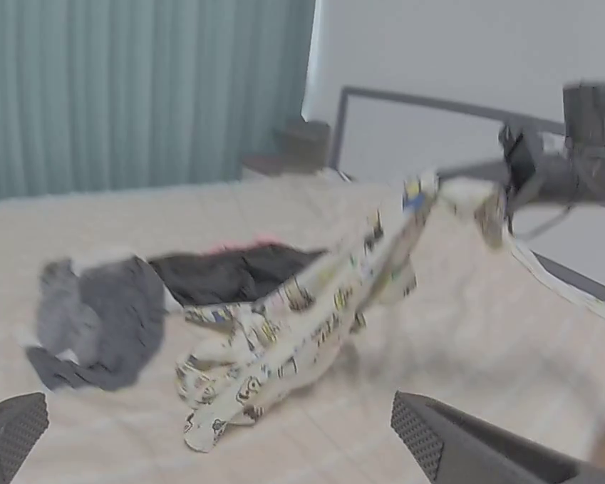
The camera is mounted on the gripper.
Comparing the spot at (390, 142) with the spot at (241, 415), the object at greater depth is the spot at (390, 142).
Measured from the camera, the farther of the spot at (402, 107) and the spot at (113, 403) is the spot at (402, 107).
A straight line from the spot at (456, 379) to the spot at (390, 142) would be 118.3 centimetres long.
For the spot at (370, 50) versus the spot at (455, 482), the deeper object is the spot at (370, 50).
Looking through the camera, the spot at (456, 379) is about 62.3 centimetres away.
